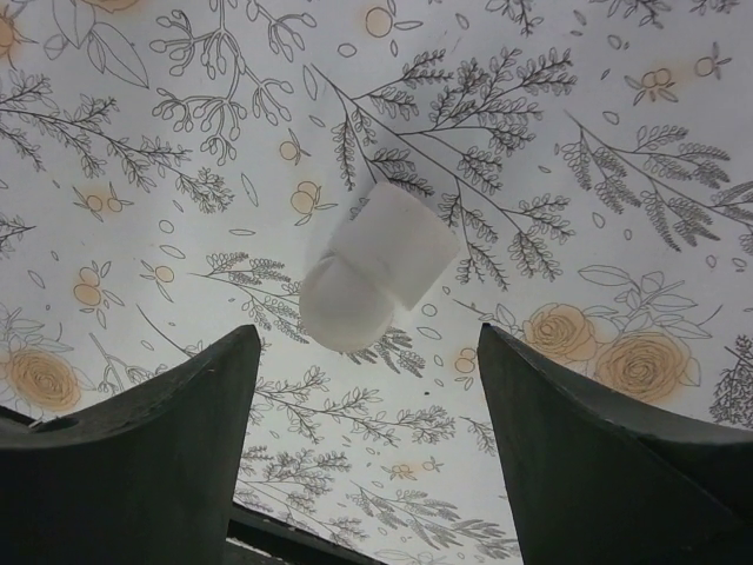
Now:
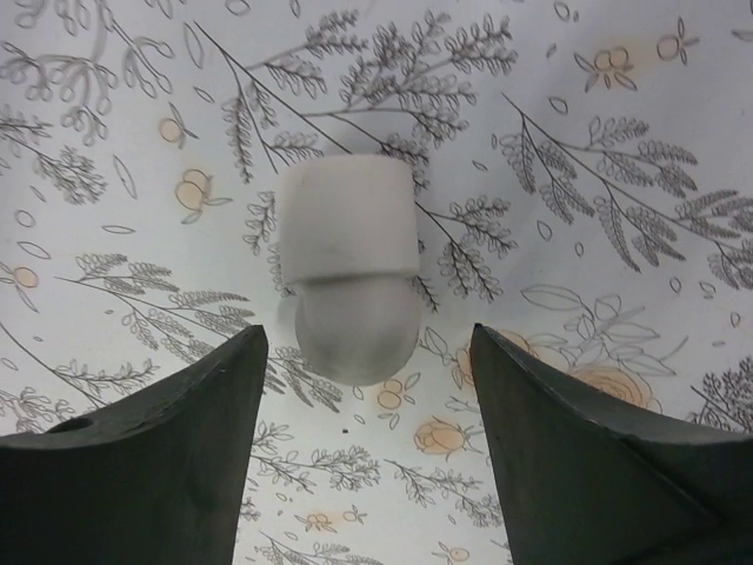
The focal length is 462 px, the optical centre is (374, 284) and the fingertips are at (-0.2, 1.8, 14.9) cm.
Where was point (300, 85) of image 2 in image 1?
[396, 110]
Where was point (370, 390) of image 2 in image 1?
[448, 357]
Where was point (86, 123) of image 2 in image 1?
[220, 147]
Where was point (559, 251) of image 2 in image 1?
[611, 236]
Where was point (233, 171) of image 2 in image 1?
[339, 181]
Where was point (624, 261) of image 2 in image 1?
[666, 243]
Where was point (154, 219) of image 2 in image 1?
[272, 223]
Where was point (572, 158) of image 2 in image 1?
[622, 160]
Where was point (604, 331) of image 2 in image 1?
[649, 302]
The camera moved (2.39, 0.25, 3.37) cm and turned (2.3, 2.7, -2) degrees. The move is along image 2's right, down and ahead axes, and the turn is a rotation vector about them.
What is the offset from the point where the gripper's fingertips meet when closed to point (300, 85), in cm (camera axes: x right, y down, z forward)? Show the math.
Same point in image 1: (396, 110)
Lens distortion: small
Corrected for the turn = (396, 110) rotated by (-2.3, -2.7, 2) degrees = (380, 132)
Parallax in x = 380 - 300 = 80 px
Pixels from centre = 380 - 374 = 6 px
Depth = (focal length * move right - pixels from centre * move ahead) / parallax = (462 * 2.39 - 6 * 3.37) / 80 = (1104.18 - 20.22) / 80 = 1083.96 / 80 = 13.5 cm
Right of the camera = (x - centre x) * depth / focal length = (300 - 374) * 13.5 / 462 = -2.2 cm
Down from the camera = (y - centre y) * depth / focal length = (85 - 284) * 13.5 / 462 = -5.8 cm
From the fingertips = (right, down, depth) - fingertips = (-2.2, -5.8, 13.5) - (-0.2, 1.8, 14.9) = (-2.0, -7.6, -1.4) cm
Between the fingers? no
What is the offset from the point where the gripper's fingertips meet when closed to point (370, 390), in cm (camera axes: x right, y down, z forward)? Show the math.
Same point in image 1: (448, 357)
Lens distortion: small
Corrected for the turn = (448, 357) rotated by (-2.3, -2.7, 2) degrees = (423, 378)
Parallax in x = 423 - 370 = 53 px
Pixels from centre = 423 - 374 = 49 px
Depth = (focal length * move right - pixels from centre * move ahead) / parallax = (462 * 2.39 - 49 * 3.37) / 53 = (1104.18 - 165.13) / 53 = 939.05 / 53 = 17.7 cm
Right of the camera = (x - centre x) * depth / focal length = (370 - 374) * 17.7 / 462 = -0.2 cm
Down from the camera = (y - centre y) * depth / focal length = (390 - 284) * 17.7 / 462 = 4.1 cm
From the fingertips = (right, down, depth) - fingertips = (-0.2, 4.1, 17.7) - (-0.2, 1.8, 14.9) = (0.0, 2.3, 2.8) cm
Between the fingers? no
